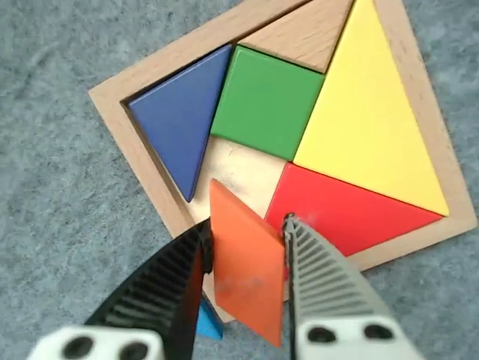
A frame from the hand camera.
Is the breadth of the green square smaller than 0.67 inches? No.
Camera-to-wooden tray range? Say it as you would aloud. Five inches.
